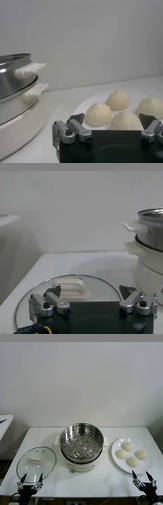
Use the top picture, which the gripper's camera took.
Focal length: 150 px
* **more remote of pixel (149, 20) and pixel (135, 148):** pixel (149, 20)
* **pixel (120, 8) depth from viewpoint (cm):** 62.0
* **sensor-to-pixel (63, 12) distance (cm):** 65.3
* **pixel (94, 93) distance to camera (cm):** 64.3
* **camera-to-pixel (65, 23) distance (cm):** 66.8
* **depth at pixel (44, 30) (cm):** 68.8
